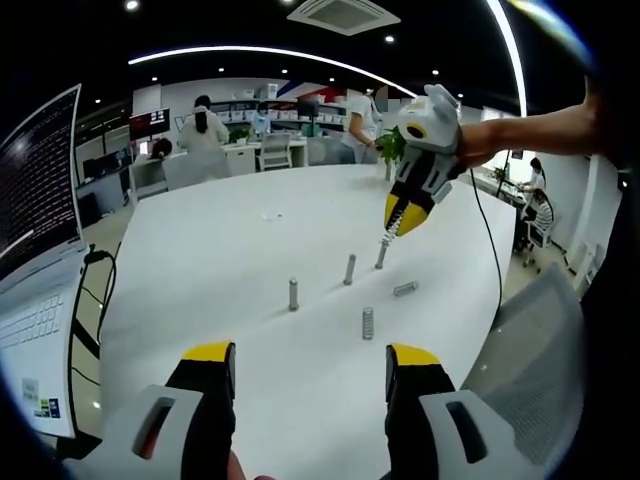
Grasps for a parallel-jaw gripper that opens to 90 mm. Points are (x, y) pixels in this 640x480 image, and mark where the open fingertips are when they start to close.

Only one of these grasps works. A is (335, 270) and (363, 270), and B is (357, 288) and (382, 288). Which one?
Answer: A

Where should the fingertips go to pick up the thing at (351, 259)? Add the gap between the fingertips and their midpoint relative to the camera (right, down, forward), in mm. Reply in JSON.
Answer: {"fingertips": [[337, 270], [361, 271]], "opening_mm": 42, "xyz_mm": [58, 37, 356]}

